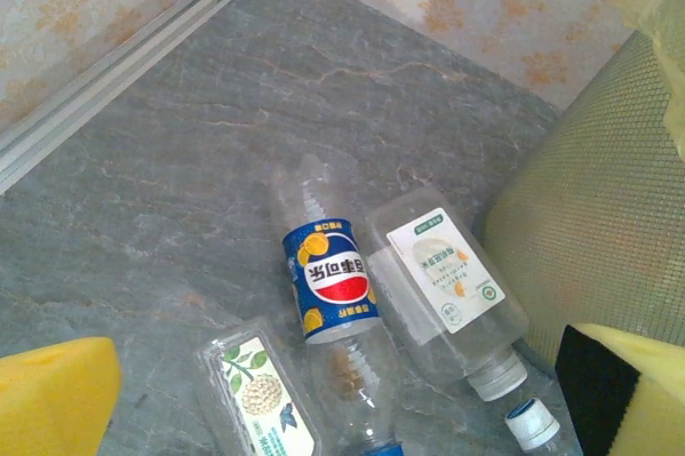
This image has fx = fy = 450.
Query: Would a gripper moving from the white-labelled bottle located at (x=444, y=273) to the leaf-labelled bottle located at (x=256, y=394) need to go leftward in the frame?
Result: yes
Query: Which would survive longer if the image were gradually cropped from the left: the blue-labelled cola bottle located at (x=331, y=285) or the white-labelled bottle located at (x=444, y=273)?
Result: the white-labelled bottle
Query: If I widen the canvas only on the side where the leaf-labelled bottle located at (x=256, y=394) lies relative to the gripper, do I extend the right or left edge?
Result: left
